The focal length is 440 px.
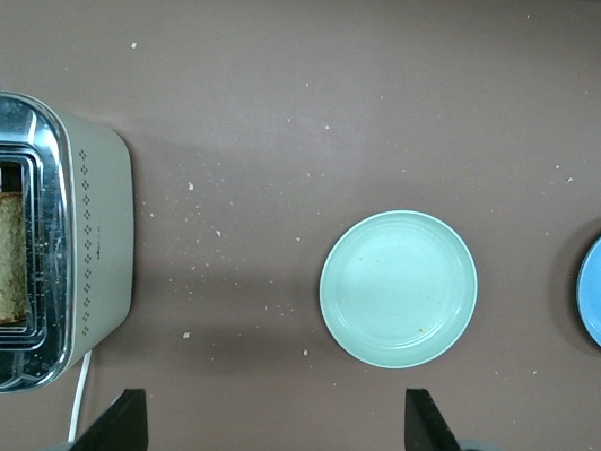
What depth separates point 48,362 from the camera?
14.31 inches

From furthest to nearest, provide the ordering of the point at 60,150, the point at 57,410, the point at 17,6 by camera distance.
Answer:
the point at 57,410 > the point at 17,6 > the point at 60,150

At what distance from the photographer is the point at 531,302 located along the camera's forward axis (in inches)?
22.62

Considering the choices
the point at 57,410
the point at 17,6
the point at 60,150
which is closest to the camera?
the point at 60,150

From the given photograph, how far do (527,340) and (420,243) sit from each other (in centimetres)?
20.3

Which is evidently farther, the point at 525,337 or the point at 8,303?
the point at 525,337

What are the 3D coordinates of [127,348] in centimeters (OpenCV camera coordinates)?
(-21.7, 15.4, 54.6)

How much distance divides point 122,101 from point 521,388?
24.94 inches

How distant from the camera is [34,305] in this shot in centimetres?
35.6

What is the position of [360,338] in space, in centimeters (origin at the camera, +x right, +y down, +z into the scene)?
(7.7, 14.4, 55.3)

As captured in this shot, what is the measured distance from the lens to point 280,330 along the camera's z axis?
21.92 inches

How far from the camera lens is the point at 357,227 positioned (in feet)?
1.76

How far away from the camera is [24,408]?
54.2 centimetres

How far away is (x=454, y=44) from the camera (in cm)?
54.3

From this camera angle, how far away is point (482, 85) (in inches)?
21.62

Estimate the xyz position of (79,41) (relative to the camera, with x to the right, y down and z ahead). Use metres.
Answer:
(-0.259, -0.216, 0.516)

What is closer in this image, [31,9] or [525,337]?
[31,9]

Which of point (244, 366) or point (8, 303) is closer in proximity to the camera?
point (8, 303)

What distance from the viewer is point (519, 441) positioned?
589mm

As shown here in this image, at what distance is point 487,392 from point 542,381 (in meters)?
0.08

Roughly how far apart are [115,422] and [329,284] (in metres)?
0.43

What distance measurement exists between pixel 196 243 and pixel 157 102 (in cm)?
17.5

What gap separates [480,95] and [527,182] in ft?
0.42
